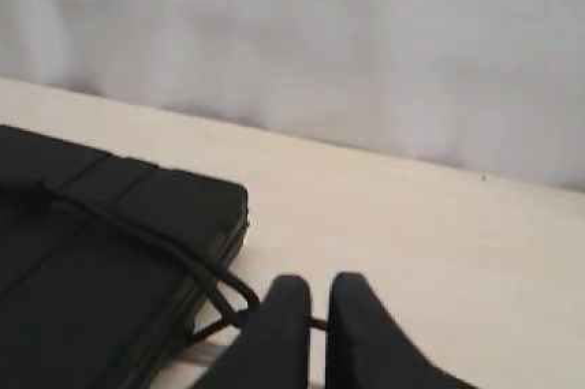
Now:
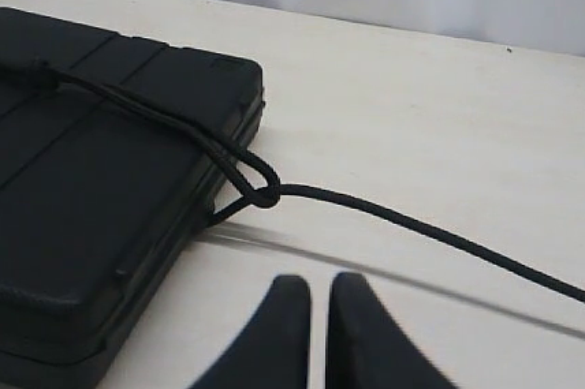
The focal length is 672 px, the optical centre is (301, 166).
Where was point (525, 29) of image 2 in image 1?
[498, 158]
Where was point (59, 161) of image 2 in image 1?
[46, 280]
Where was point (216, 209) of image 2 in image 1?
[196, 329]
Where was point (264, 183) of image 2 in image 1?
[244, 305]
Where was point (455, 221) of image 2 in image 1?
[431, 349]
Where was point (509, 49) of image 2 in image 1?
[483, 178]
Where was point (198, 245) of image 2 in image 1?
[176, 365]
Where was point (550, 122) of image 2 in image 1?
[522, 250]
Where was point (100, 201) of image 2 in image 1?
[83, 322]
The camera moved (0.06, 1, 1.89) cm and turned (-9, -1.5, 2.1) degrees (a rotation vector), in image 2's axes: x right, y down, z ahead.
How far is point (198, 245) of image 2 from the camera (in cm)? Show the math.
Match in image 1: (176, 365)
Lens distortion: small
Without the rotation = (176, 365) rotated by (9, 1.5, -2.1) degrees = (203, 258)
Disparity in y = 258 - 245 = 13 px
Pixels from centre = 258 - 166 = 92 px
Depth = (focal length × move down - pixels from centre × move ahead) / disparity = (672 × 1 - 92 × 1.89) / 13 = (672 - 173.88) / 13 = 498.12 / 13 = 38.3 cm
